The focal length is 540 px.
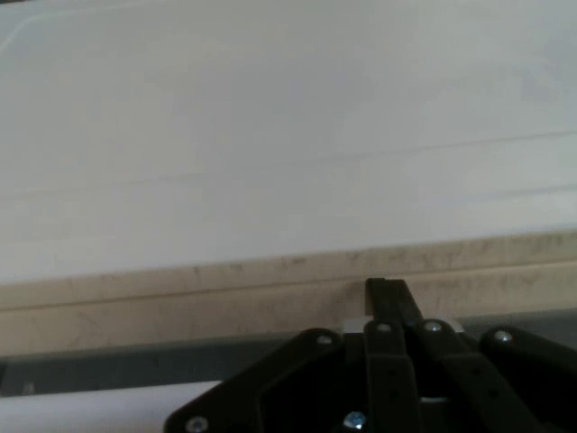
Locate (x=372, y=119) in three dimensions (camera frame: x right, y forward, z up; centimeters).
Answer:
(4.2, 27.3, 4.8)

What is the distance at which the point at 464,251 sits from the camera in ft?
0.656

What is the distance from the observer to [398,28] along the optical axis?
0.344m

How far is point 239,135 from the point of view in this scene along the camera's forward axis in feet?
0.907

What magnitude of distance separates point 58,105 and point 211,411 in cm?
27.0

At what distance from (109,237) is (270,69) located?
153 millimetres

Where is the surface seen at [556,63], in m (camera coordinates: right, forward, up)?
(0.139, 0.285, 0.079)

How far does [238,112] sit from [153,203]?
0.265 ft

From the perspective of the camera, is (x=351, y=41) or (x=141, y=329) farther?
(x=351, y=41)

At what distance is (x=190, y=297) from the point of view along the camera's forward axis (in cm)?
21.1

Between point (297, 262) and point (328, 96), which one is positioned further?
point (328, 96)

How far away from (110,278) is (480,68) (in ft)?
0.707

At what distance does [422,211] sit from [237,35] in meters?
0.213

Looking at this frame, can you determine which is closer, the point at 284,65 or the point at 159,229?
the point at 159,229

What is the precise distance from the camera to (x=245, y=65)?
335 millimetres

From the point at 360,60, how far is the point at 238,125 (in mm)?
89

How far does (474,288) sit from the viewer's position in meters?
0.210

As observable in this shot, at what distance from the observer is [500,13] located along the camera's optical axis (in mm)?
337

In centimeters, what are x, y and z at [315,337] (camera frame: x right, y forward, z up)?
(0.7, 13.5, -3.0)

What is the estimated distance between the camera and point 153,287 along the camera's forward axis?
0.208 meters

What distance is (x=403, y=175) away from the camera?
0.770 feet
